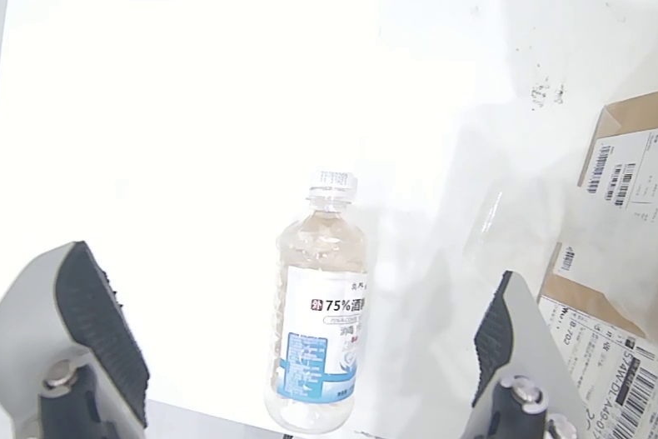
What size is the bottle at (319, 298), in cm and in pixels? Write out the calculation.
Physical size ≈ 17.8 cm
Opposite edges: (309, 433), (329, 171)
Apparent size = √((329 − 309)² + (433 − 171)²) = 263 px
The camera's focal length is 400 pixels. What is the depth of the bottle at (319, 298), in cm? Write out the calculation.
Distance from the camera = focal length × physical size / apparent size = 400 × 17.8 / 263 = 27.1 cm
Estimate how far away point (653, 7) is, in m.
0.27
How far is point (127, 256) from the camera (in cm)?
32.5
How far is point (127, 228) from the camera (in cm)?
32.1
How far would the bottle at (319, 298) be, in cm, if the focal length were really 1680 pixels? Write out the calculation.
Distance from the camera = focal length × physical size / apparent size = 1680 × 17.8 / 263 = 113.7 cm
